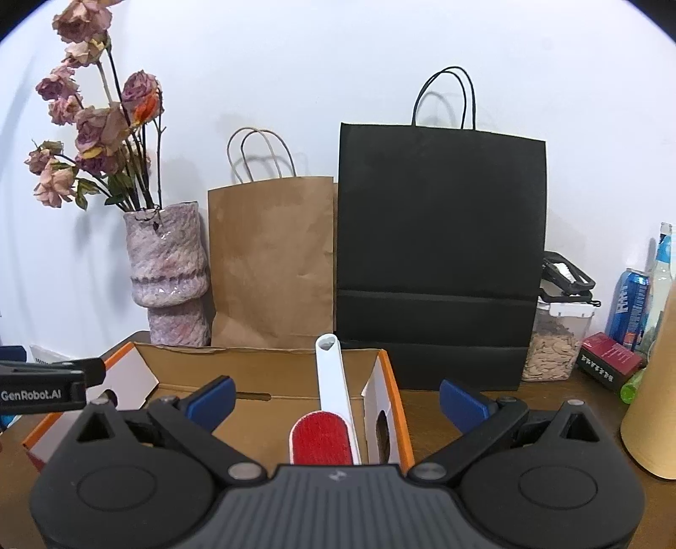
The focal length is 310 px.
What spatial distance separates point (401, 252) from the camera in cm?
35.1

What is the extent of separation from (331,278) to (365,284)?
0.064 m

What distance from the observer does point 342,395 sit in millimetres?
276

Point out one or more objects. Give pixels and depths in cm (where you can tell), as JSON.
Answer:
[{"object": "food container", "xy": [554, 342], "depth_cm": 35.7}, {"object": "black paper bag", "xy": [440, 254], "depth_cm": 34.3}, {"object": "tan cylinder", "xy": [655, 401]}, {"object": "brown paper bag", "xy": [275, 258], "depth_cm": 41.8}]

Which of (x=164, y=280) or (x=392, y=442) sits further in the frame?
(x=164, y=280)

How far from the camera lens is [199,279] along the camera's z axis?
1.476 ft

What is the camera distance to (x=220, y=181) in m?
0.463

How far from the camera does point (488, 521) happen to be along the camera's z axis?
39mm

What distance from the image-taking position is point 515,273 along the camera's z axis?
0.329 meters

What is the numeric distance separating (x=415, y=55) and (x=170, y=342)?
0.585 meters

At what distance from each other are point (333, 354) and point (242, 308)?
0.648 feet

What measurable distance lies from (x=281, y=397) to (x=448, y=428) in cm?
20.3

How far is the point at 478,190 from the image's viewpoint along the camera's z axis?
313mm

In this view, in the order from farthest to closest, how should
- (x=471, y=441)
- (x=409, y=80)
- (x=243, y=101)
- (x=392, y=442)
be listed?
1. (x=243, y=101)
2. (x=409, y=80)
3. (x=392, y=442)
4. (x=471, y=441)

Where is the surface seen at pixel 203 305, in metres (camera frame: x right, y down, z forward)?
(-0.231, 0.000, 0.502)

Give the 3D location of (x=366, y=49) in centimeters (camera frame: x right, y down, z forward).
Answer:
(4.2, -38.8, 35.7)

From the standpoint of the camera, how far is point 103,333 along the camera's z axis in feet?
2.053

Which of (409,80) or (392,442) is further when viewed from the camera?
(409,80)
